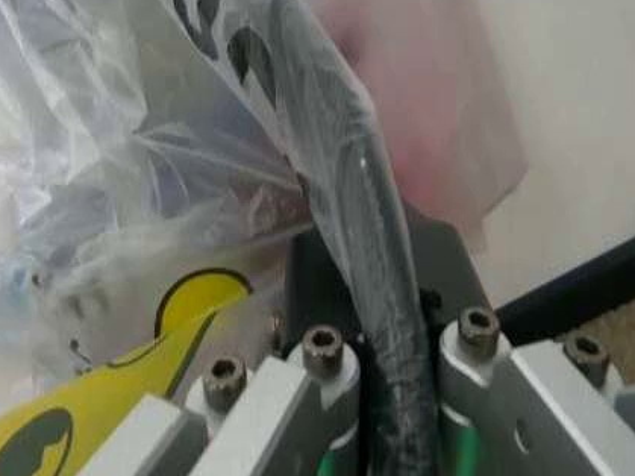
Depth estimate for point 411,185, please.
around 30.5 centimeters
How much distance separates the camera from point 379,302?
around 9.5 centimeters
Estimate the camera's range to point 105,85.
around 14.9 centimeters
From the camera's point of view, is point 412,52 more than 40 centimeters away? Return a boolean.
false
